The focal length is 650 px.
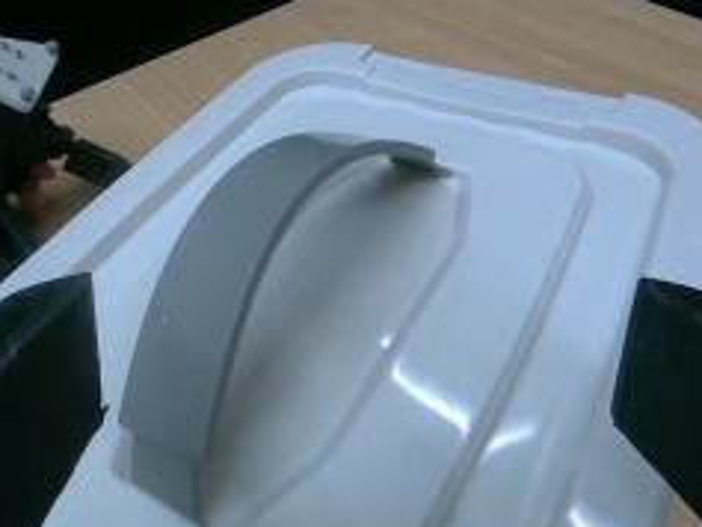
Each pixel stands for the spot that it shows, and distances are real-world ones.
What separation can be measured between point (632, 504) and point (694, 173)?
0.326 feet

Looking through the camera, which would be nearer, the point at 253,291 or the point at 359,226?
the point at 253,291

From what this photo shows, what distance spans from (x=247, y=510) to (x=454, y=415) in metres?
0.049

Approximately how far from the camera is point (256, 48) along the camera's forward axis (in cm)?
52.4

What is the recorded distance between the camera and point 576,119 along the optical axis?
0.203m

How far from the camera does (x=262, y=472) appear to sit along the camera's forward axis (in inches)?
5.36

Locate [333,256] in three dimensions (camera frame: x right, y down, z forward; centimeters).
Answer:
(-0.5, -0.2, 16.6)

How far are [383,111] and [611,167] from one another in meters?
0.075

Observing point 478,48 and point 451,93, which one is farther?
point 478,48

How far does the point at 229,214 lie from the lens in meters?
0.128

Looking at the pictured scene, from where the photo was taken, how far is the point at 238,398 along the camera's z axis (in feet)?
0.472

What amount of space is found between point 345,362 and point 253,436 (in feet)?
0.091

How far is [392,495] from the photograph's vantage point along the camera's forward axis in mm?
134

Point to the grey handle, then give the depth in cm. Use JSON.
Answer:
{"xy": [238, 282], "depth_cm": 11.9}

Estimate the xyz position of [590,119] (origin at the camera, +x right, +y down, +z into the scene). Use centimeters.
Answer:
(7.1, -4.3, 20.2)

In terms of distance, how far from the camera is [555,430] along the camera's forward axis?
0.140 meters

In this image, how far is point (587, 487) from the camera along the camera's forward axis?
12.8cm

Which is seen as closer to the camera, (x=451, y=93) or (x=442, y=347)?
(x=442, y=347)
